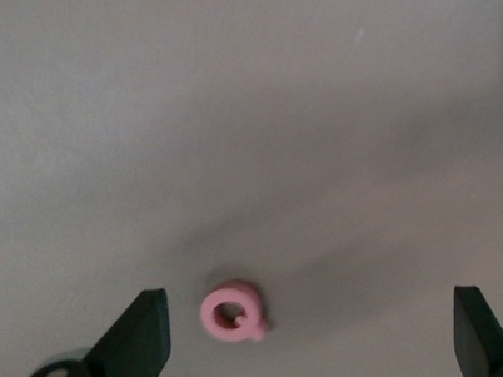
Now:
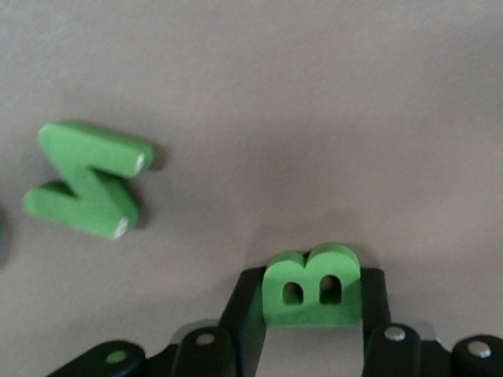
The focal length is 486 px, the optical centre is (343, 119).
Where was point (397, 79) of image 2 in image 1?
[311, 350]
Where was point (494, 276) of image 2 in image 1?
out of view
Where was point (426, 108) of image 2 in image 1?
[330, 360]
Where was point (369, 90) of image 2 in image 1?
[298, 358]
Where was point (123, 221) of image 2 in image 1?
out of view
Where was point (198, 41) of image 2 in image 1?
[203, 352]
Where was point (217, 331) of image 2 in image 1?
on the gripper
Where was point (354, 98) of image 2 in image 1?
[291, 363]
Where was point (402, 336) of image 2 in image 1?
on the gripper
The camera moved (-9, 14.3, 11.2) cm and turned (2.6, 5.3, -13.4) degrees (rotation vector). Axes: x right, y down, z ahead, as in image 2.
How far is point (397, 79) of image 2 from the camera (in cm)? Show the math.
In image 1: (311, 350)
Lens distortion: small
Without the rotation = (311, 350) rotated by (-2.6, -5.3, 13.4) degrees = (207, 362)
Parallax in y = 362 - 79 = 283 px
Pixels from centre = 362 - 119 = 243 px
Depth = (focal length * move down - pixels from centre * move ahead) / parallax = (486 * 14.3 - 243 * 11.2) / 283 = (6949.8 - 2721.6) / 283 = 4228.2 / 283 = 14.9 cm
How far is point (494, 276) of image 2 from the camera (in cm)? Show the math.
In image 1: out of view, so can't triangulate
Depth ≈ 15.9 cm
